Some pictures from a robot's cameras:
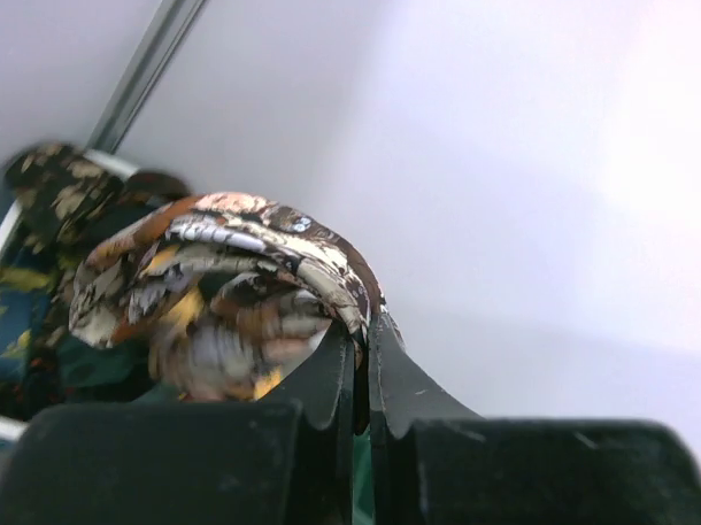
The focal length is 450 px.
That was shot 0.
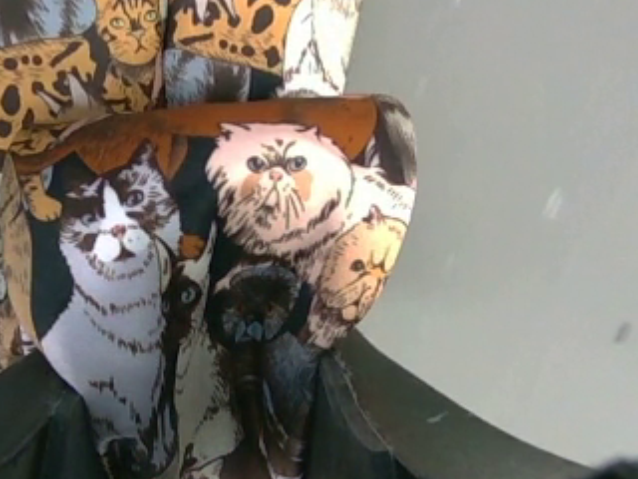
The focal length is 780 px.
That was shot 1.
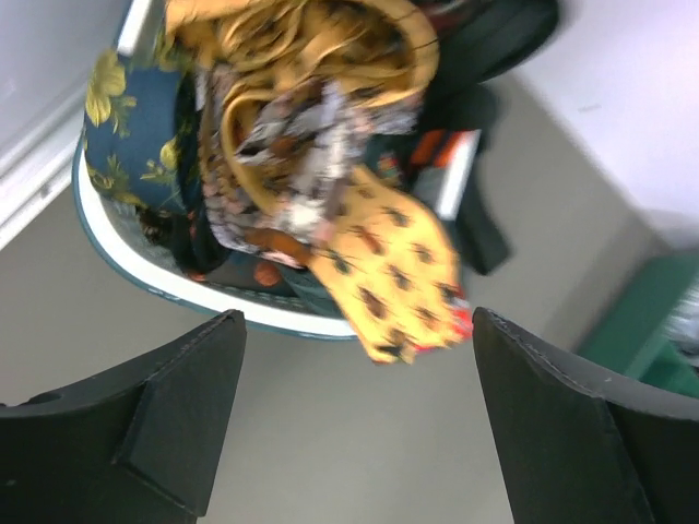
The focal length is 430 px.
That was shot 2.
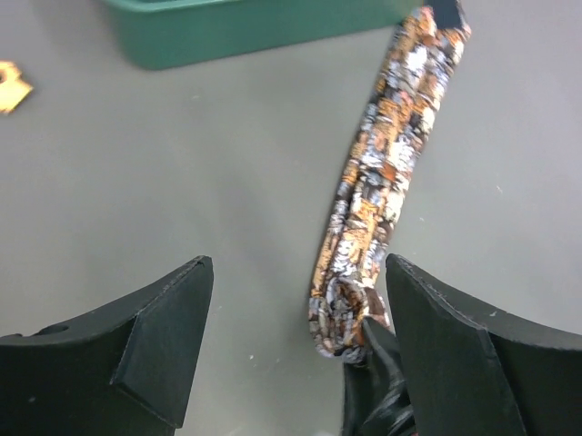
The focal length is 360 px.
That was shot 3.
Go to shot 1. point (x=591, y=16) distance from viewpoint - 140 mm
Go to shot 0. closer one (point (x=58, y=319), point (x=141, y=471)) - point (x=141, y=471)
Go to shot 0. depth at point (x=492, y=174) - 527 mm
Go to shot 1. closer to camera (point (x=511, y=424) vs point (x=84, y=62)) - point (x=84, y=62)
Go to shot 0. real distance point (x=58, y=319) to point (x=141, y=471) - 494 mm
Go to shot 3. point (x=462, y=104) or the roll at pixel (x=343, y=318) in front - the roll at pixel (x=343, y=318)
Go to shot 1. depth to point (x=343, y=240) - 103 mm
